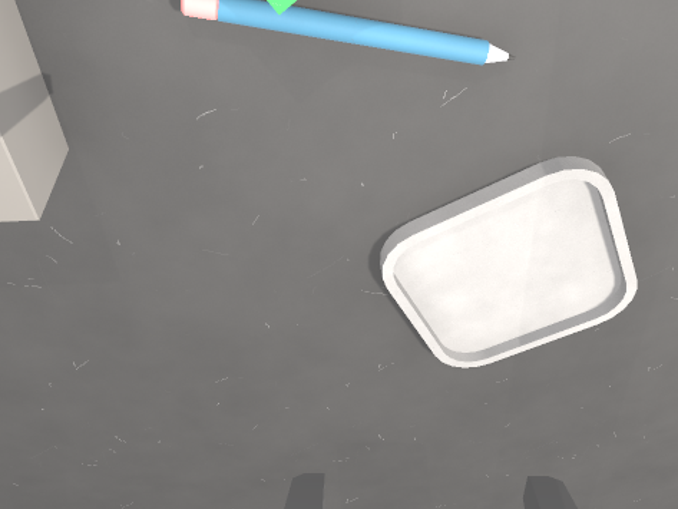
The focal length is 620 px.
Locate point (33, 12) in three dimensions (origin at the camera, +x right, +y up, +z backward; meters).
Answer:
(-0.111, 0.087, -0.234)

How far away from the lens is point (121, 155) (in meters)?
0.28

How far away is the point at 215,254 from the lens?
0.32m

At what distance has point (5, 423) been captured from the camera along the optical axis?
0.40 meters

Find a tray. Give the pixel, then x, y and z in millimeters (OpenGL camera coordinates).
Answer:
(513, 264), at (94, -6, -332)

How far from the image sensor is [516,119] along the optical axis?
27.7 centimetres

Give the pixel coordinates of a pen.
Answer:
(339, 27)

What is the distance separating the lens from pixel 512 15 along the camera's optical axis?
24.6cm

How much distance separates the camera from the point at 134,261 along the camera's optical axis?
31.6cm

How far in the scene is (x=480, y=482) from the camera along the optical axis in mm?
507

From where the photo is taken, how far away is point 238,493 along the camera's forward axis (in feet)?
1.61

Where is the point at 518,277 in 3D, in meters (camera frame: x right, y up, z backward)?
(0.099, -0.013, -0.339)
